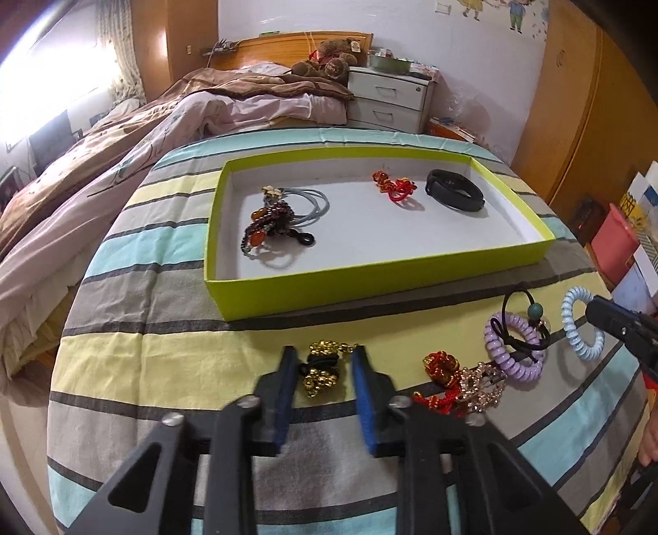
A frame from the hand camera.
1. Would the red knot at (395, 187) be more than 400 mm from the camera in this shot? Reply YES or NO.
NO.
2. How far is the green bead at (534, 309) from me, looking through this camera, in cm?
13.6 cm, roughly.
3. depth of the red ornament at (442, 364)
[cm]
11.9 cm or so.
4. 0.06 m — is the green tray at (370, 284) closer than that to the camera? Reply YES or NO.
NO.
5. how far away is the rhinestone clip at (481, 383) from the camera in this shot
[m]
Maybe 0.114 m.
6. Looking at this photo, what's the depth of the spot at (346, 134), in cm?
About 31.9 cm.
